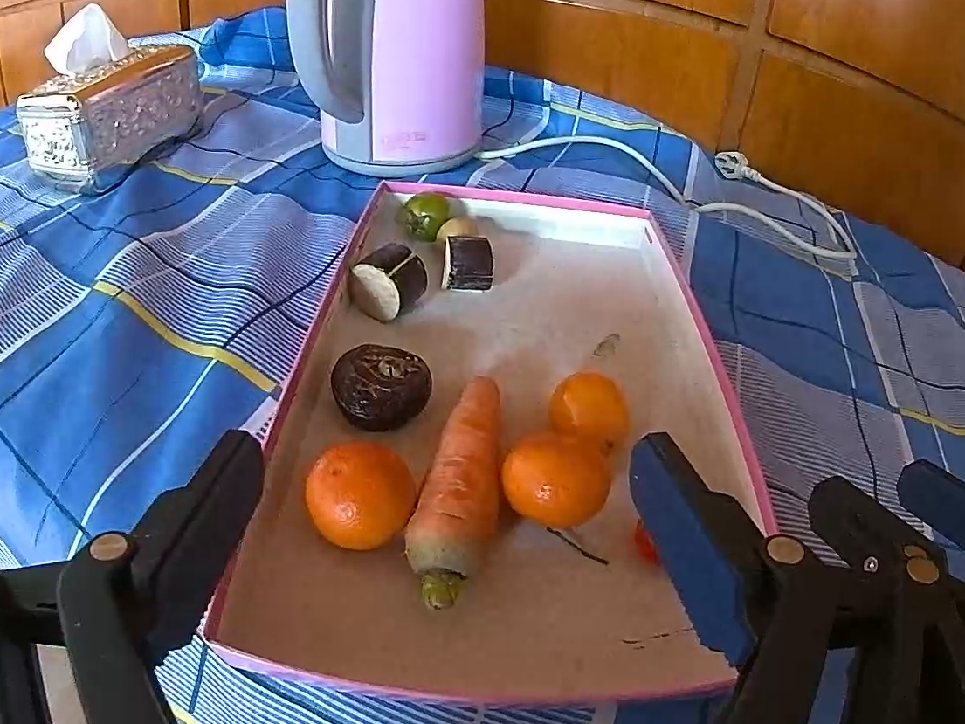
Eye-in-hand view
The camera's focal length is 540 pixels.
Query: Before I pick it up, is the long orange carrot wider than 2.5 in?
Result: no
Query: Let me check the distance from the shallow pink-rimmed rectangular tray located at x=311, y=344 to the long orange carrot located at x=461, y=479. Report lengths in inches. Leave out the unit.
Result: 3.7
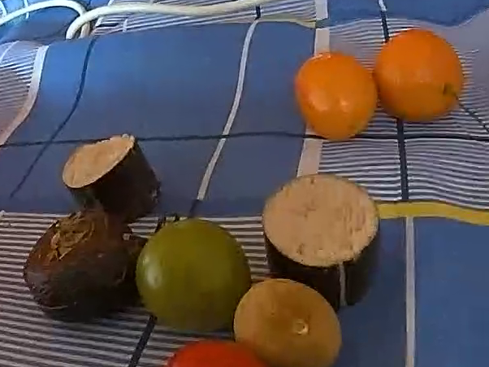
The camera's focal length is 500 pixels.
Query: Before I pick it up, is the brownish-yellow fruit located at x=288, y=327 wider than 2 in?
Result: no
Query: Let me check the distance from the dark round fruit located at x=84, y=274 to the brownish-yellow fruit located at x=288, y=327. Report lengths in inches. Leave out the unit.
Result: 2.6
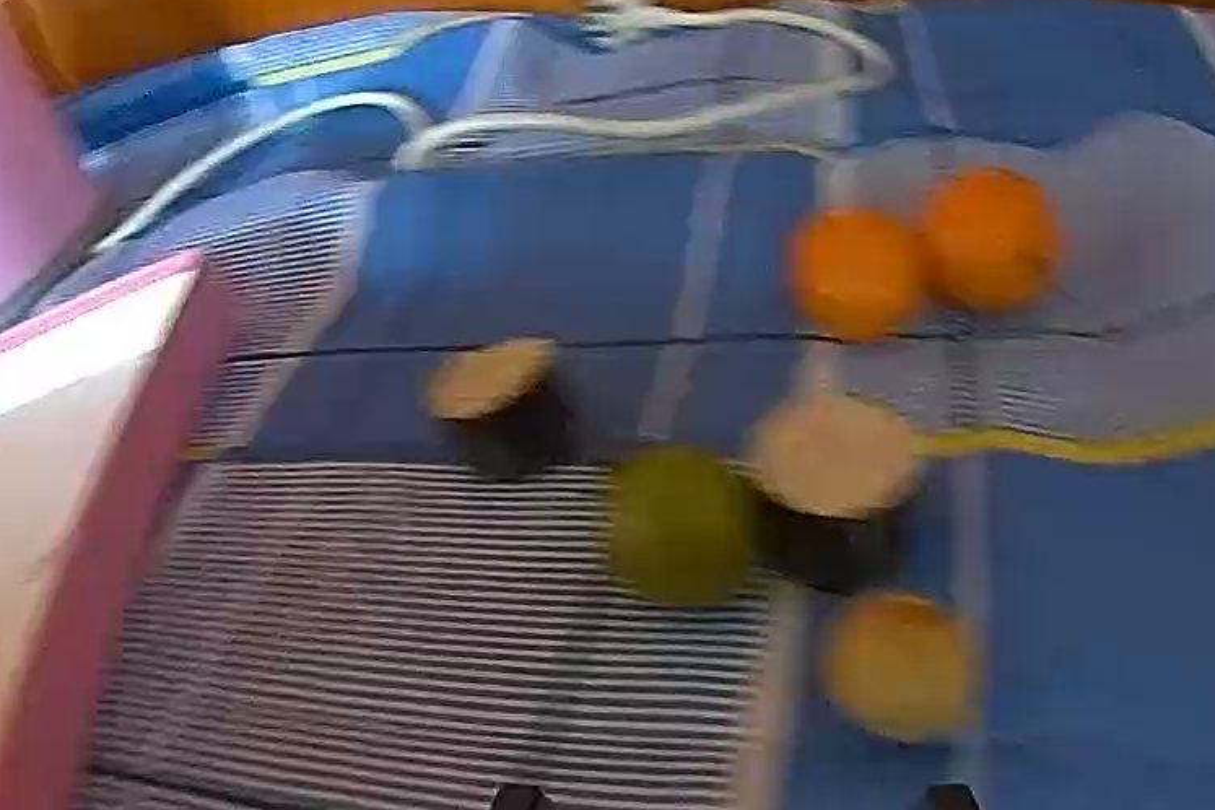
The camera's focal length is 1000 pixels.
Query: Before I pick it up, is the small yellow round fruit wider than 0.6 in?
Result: yes
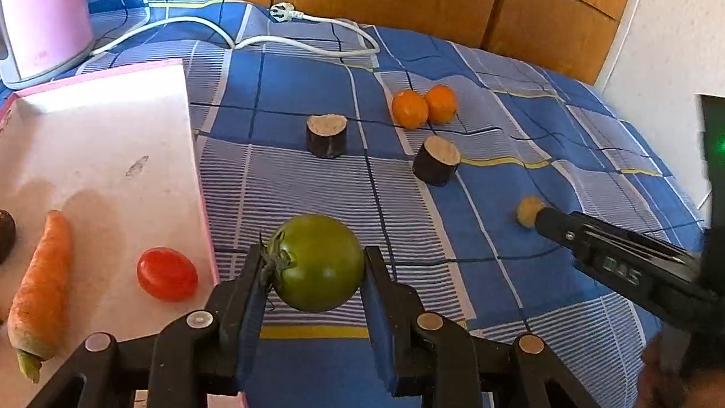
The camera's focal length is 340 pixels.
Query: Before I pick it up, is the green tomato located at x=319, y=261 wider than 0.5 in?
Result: yes
